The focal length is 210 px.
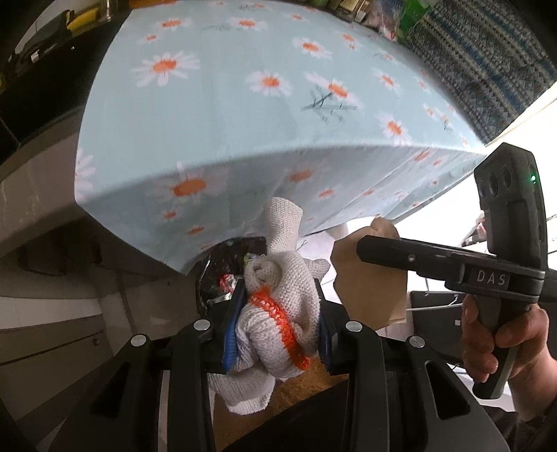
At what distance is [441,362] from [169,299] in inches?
37.92

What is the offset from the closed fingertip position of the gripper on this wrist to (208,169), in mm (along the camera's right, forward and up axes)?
(-46, 1, 76)

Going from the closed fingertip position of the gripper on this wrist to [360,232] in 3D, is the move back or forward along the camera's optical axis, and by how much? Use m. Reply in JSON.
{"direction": "forward", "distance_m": 0.020}

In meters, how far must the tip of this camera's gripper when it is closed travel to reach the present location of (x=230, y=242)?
0.340

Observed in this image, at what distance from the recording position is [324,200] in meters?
0.328

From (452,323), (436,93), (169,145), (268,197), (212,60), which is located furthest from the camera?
(452,323)

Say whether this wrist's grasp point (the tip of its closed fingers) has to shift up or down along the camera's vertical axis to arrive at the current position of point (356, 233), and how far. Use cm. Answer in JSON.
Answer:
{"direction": "up", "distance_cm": 3.4}

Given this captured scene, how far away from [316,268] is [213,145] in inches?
4.08

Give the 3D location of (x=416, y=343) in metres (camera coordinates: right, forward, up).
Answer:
(0.052, 0.061, -0.042)

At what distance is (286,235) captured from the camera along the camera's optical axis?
5.13 inches

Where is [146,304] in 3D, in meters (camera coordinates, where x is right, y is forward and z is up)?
(-0.583, 0.771, -0.314)

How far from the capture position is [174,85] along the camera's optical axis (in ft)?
0.423

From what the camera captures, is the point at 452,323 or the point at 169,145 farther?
the point at 452,323

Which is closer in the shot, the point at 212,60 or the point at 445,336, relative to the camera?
the point at 212,60

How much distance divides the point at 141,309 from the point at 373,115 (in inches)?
40.01

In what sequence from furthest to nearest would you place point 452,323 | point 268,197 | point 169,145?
point 452,323 → point 268,197 → point 169,145

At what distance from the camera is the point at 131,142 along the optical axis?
0.357 feet

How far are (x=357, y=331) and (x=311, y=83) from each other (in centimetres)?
21.0

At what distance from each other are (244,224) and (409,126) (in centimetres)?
28.7

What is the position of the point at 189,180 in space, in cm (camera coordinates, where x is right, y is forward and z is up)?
(-6.2, 13.6, 3.6)

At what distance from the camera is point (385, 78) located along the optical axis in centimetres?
24.1

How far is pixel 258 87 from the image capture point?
0.151 meters

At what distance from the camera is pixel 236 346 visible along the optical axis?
0.079 metres

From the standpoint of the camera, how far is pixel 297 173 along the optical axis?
192 mm

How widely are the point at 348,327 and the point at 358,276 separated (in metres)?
0.075

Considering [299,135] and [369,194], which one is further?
[369,194]

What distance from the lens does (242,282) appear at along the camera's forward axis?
11.2cm
